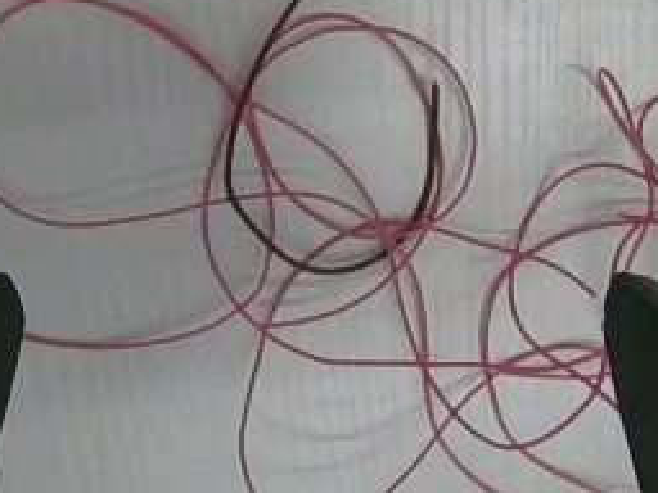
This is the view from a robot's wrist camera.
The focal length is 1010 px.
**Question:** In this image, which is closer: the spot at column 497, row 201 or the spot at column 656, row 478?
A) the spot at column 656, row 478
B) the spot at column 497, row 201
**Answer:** A)

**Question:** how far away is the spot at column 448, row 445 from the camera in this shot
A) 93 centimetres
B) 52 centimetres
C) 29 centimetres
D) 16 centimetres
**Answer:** C)

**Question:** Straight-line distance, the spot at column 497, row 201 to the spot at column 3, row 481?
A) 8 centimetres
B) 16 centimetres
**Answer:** B)

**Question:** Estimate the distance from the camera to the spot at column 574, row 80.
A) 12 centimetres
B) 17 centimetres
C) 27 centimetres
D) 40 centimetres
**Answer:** C)

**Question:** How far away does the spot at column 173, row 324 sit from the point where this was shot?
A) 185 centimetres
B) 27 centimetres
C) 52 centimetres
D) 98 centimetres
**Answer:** B)

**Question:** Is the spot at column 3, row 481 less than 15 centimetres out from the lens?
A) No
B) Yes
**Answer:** A)

